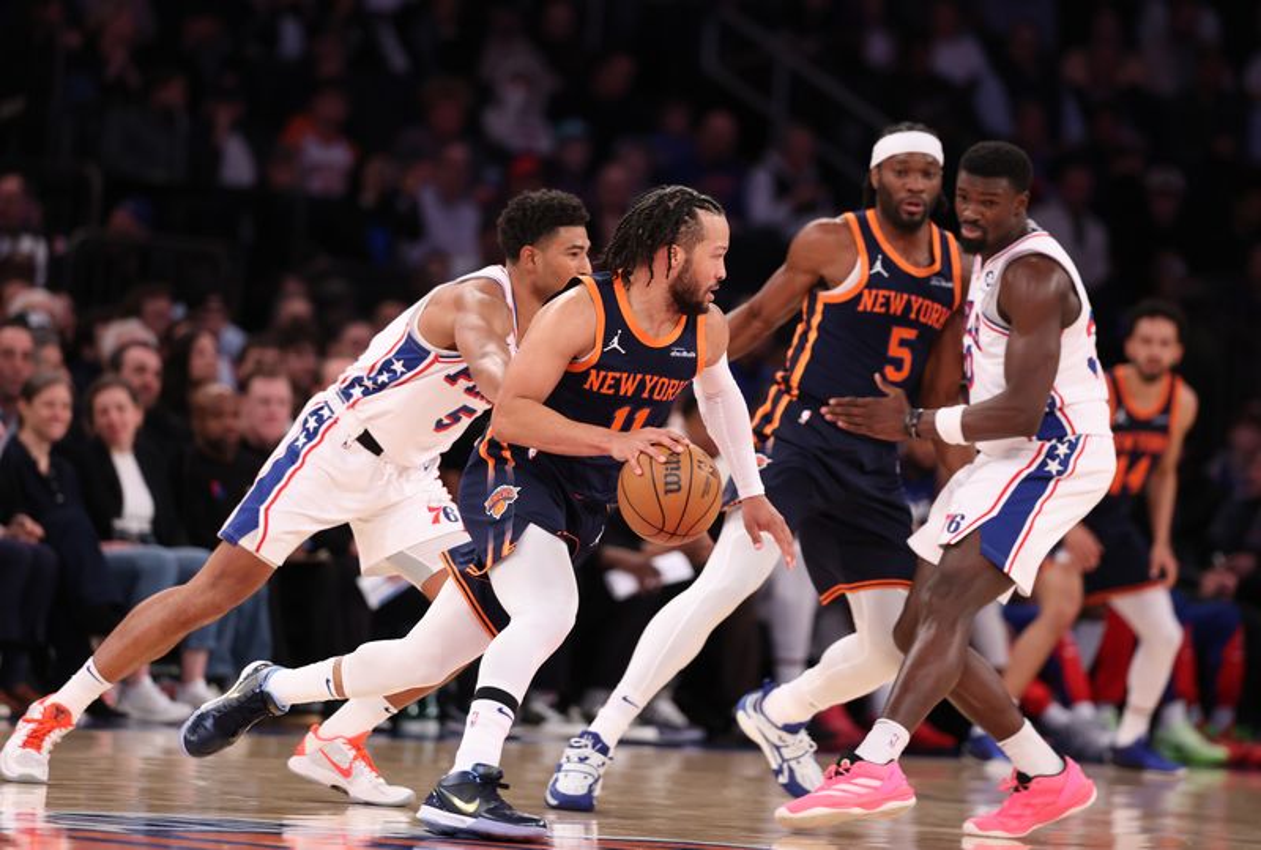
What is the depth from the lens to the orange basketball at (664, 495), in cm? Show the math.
Edge pixels: (617, 495), (723, 495)
Physical size parallel to the image plane: about 27.7 cm
Size in pixels = 723 - 617 = 106 px
Focal length: about 3510 px
Distance = focal length * physical size / size in pixels = 3510 * 27.7 / 106 = 917.2 cm
